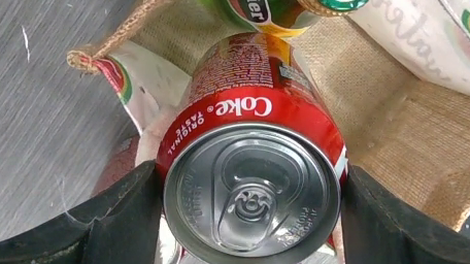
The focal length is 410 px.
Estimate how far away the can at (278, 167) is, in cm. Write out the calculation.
Actual size ≈ 5.7 cm
Edges: (177, 118), (339, 197)
Size in pixels = √((339 − 177)² + (197 − 118)²) = 180 px
Depth = focal length × actual size ÷ size in pixels = 410 × 5.7 ÷ 180 = 13.0 cm
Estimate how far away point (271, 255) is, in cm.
13.4
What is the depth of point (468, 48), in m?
0.206
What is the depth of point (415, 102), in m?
0.299
